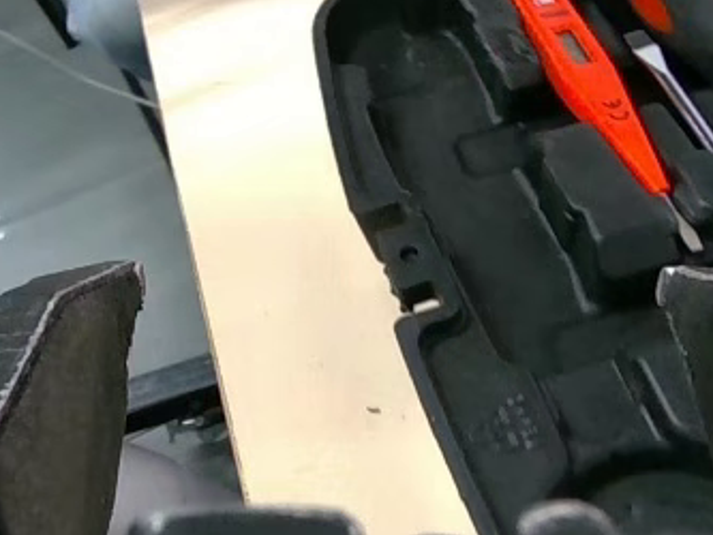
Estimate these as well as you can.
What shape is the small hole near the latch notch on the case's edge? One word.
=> Round
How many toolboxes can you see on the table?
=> There is one, and only part of it is in view.
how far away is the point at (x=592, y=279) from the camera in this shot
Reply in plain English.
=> About 220 millimeters from the camera.
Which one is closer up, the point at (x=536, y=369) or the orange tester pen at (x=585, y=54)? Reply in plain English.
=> Looks like the point at (x=536, y=369).
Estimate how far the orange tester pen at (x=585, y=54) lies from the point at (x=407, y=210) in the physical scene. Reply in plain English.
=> Close to 79 millimeters.
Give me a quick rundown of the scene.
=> An open black molded tool case sits on a pale wooden tabletop, with a few tools in its upper right part and empty recesses elsewhere. Dark gripper fingers show at the left and right edges. Past the table edge there's a grey floor and some dark frame parts.
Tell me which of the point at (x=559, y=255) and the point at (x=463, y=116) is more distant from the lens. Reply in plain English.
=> The point at (x=463, y=116) sits farther back.
